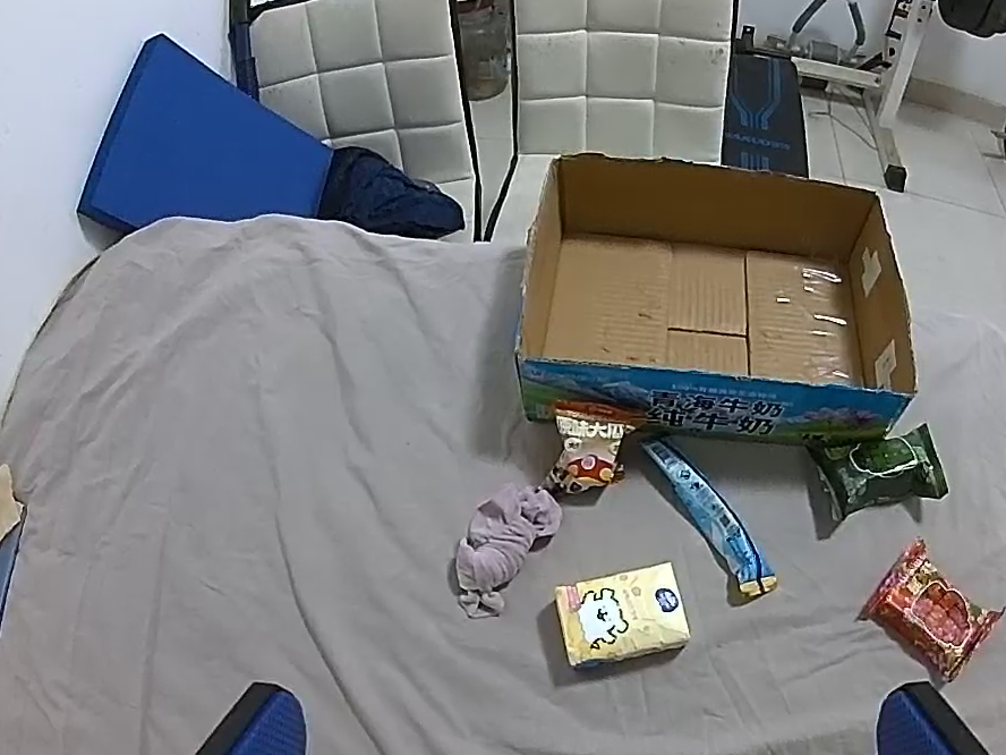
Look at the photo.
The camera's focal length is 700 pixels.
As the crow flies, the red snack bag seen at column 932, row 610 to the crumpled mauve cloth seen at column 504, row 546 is 36.2 centimetres.
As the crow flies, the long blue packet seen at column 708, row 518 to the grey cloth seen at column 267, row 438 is 40.2 centimetres.
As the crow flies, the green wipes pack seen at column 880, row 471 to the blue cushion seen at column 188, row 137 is 95.8 centimetres.
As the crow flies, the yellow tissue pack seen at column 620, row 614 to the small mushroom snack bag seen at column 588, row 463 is 12.6 centimetres.
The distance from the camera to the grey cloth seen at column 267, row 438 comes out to 59.6 centimetres.
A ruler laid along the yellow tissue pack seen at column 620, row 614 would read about 9.4 centimetres.
